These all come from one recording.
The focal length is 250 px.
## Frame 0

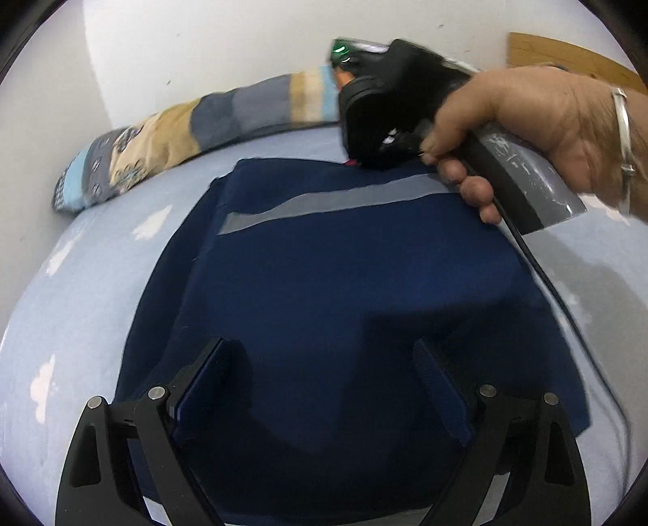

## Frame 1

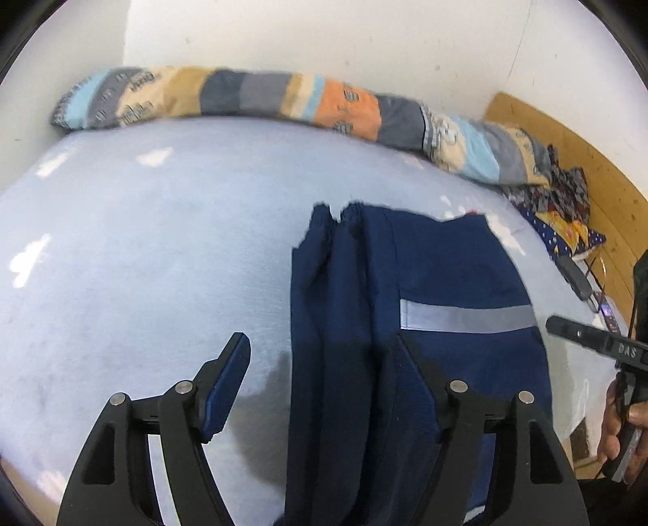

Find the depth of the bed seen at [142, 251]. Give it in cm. ~21.6 centimetres
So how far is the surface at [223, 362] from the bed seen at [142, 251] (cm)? ~20.9 centimetres
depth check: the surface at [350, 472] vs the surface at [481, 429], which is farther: the surface at [350, 472]
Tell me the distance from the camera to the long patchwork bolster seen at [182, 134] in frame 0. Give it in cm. ~42.2 centimetres
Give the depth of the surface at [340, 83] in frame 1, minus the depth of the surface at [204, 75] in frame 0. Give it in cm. -10.6 centimetres
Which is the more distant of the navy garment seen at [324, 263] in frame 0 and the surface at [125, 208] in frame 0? the surface at [125, 208] in frame 0
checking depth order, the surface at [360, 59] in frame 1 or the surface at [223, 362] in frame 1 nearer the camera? the surface at [223, 362] in frame 1
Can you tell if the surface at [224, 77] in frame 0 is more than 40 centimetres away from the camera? yes
